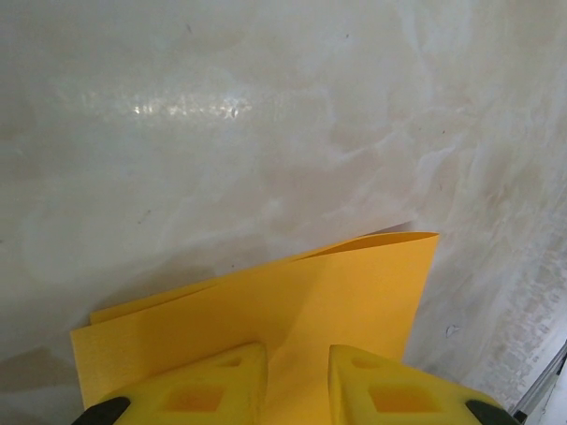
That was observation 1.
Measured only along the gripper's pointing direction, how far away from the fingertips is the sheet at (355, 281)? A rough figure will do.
20 mm
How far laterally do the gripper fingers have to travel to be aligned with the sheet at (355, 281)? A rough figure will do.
17 mm right
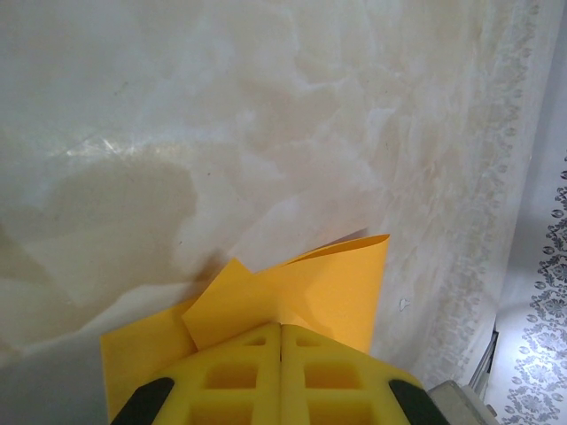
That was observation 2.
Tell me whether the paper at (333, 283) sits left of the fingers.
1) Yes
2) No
2) No
